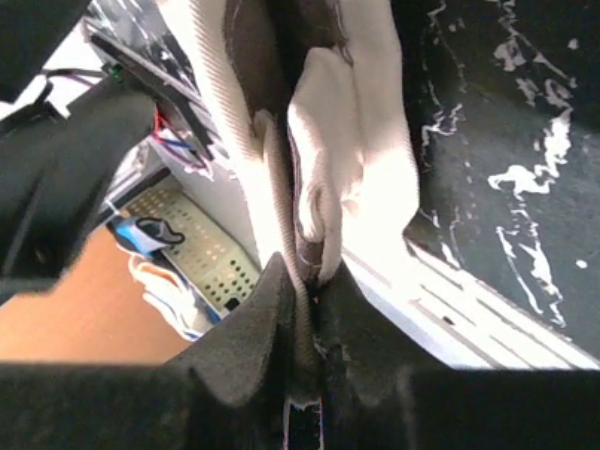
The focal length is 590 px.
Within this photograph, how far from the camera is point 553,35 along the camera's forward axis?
0.355 ft

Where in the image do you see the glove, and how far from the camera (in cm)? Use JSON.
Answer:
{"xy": [343, 140], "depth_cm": 14.6}

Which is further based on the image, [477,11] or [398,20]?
[398,20]

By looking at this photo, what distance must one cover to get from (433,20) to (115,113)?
0.110m

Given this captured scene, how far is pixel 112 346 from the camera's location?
3.992 feet

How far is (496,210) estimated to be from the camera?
17.6 centimetres

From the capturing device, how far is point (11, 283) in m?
0.212

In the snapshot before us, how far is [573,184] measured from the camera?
0.447 feet

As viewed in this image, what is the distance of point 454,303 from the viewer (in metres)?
0.272

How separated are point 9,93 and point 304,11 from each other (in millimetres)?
164

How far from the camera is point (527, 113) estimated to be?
13.1 cm

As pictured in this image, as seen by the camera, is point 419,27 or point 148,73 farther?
point 148,73

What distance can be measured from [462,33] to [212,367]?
9.5cm

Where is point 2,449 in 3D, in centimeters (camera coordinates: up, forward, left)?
(-1.2, 3.2, 1.5)

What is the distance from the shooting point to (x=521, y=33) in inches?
4.51

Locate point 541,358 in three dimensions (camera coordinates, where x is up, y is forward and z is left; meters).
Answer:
(-0.053, 0.233, -0.096)

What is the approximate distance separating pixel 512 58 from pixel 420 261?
156 mm

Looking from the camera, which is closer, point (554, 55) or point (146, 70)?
point (554, 55)
